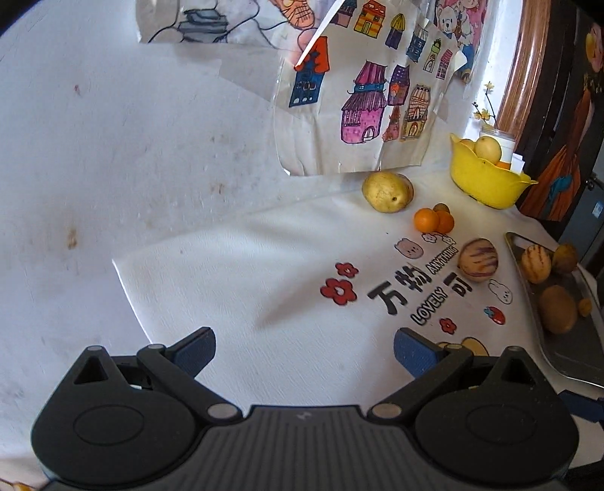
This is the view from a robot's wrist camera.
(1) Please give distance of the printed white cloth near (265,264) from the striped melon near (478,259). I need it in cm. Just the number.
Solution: 22.4
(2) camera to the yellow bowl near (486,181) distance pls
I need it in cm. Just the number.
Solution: 44.6
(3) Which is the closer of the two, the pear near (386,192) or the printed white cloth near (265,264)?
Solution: printed white cloth
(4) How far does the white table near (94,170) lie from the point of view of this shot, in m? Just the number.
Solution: 0.163
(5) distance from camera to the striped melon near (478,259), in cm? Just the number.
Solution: 26.2
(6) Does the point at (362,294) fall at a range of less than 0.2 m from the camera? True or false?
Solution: false
